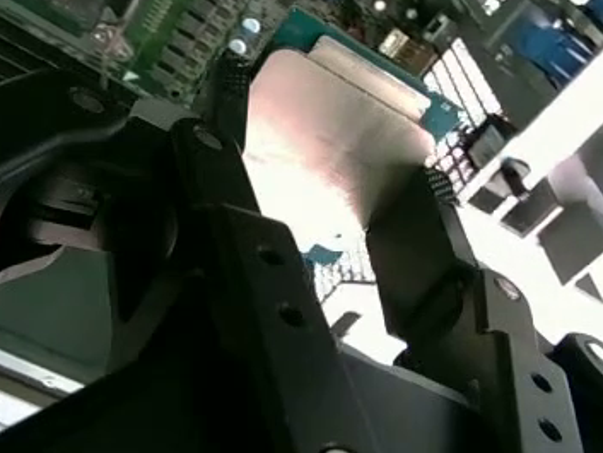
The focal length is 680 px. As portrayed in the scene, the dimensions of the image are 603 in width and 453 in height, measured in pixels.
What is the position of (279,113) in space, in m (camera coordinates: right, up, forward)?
(-0.005, 0.024, 0.141)

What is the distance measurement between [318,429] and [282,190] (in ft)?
0.297

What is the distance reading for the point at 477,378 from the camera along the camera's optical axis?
3.88 inches

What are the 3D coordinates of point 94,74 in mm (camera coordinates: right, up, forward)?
(-104, 77, 334)

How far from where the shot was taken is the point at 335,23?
0.319 metres

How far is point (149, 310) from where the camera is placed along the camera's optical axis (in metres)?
0.096

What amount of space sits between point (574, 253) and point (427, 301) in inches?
11.45

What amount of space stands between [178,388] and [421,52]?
26.4cm

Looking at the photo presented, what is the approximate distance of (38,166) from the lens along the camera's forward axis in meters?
0.091

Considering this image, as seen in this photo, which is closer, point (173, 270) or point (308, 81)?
point (173, 270)

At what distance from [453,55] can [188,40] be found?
0.123 m

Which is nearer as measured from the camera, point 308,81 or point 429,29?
point 308,81

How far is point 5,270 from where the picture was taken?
99 millimetres

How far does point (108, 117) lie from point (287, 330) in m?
0.049

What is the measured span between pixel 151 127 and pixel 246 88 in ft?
0.087

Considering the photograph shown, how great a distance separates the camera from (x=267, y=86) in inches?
5.41

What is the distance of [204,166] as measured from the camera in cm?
10.1

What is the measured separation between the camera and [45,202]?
0.327ft

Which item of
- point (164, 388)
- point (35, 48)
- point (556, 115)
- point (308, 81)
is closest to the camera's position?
point (164, 388)

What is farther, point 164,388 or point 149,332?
point 149,332

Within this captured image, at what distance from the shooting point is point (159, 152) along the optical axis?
0.110 meters

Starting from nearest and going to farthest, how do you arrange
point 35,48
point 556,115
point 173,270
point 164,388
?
point 164,388, point 173,270, point 556,115, point 35,48

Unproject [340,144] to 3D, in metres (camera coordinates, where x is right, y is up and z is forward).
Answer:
(0.008, 0.018, 0.146)
